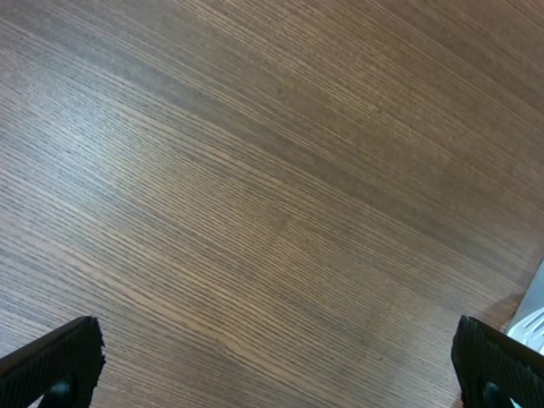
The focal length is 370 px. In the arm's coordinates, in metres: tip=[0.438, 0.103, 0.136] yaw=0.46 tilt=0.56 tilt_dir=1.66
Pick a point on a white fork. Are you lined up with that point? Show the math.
White fork: pixel (534, 334)
Where the gripper would land: (226, 271)
Gap right in the picture: about 0.245 m
Gap up in the picture: about -0.055 m
Picture right, in the arm's axes = (cos(yaw), sin(yaw)) = (cos(0.46), sin(0.46)) = (0.896, 0.444)
Picture up, in the arm's axes = (-sin(yaw), cos(yaw)) = (-0.444, 0.896)
Move = gap right * picture right + gap up * picture up = 0.245 * (0.896, 0.444) + (-0.055) * (-0.444, 0.896) = (0.244, 0.059) m
Target = tip + move = (0.438, 0.103) + (0.244, 0.059) = (0.682, 0.162) m
Distance to move = sqrt(0.244^2 + 0.059^2) = 0.251 m
Lined up (within 0.02 m)? 0.251 >= 0.02, so no
